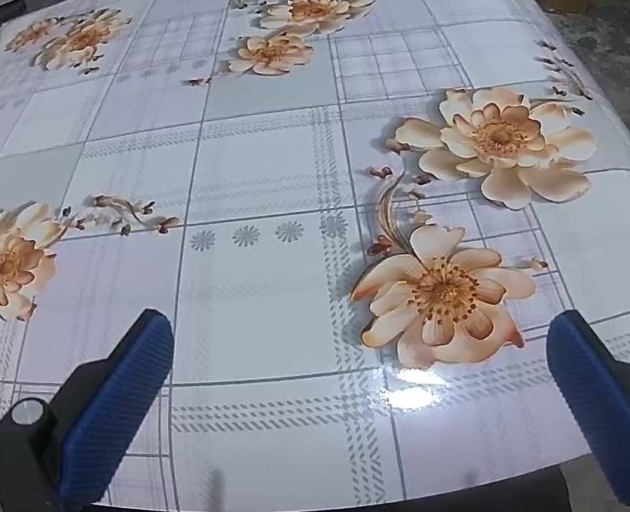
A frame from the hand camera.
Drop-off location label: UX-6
> How far does the camera sit from the surface at column 395, row 13? I need it in inches. Digits only.
15.2
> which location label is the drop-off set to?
UX-6
> ok so the surface at column 274, row 41 and the surface at column 616, row 4, which one is further away from the camera in this shot
surface at column 616, row 4
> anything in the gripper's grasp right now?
No, the jaws are open with nothing between them.
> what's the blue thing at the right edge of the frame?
One of the gripper's fingers
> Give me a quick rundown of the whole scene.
A wrist or hand-held camera is looking over a table covered in a shiny, pale checked cloth printed with peach and orange flowers. Two blue-padded gripper fingers come in from the lower left and right. No loose objects are clearly sitting on the table.
> Need to know if the surface at column 598, row 248 is further from the camera than the surface at column 463, row 34. (Y/N)
N
> Pick the nearer of the surface at column 611, row 443 and the flowered tablecloth at column 242, row 166.
surface at column 611, row 443
